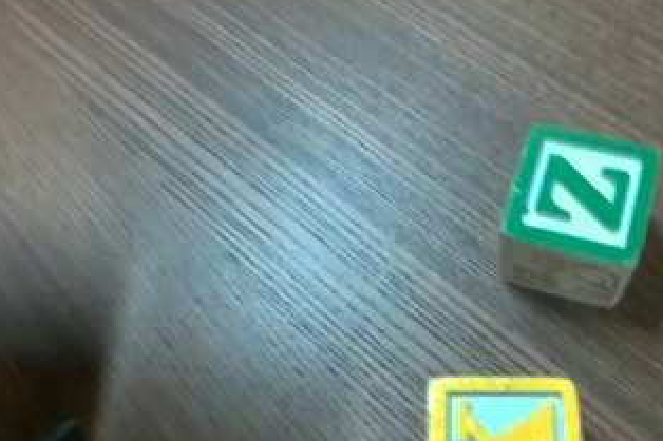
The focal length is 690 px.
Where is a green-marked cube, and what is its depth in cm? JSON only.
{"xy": [579, 203], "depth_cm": 15.8}
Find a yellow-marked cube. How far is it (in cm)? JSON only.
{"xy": [505, 420], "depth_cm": 14.0}
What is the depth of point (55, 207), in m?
0.22
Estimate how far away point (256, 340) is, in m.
0.19
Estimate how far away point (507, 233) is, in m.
0.16
